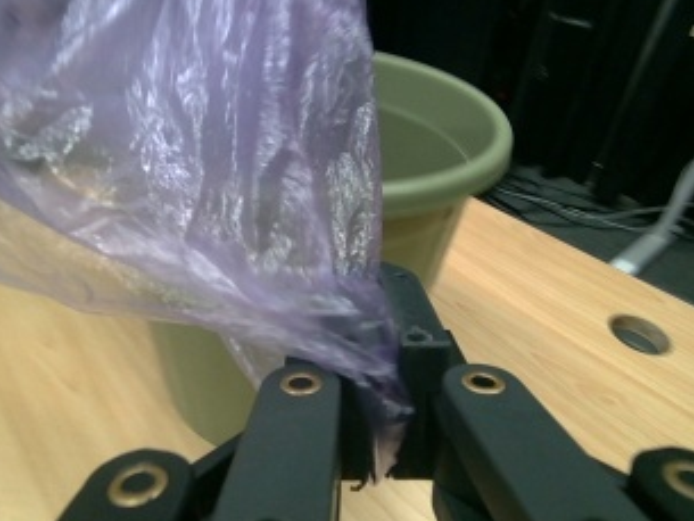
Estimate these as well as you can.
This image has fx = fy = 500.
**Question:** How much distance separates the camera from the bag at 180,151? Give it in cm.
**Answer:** 9.7 cm

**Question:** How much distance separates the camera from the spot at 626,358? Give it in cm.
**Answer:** 41.3 cm

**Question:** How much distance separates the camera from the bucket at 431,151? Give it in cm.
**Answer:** 32.6 cm

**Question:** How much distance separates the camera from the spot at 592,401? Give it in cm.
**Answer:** 37.1 cm

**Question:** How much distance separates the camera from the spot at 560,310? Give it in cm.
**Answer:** 45.5 cm

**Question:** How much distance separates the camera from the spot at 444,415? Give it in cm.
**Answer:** 7.1 cm

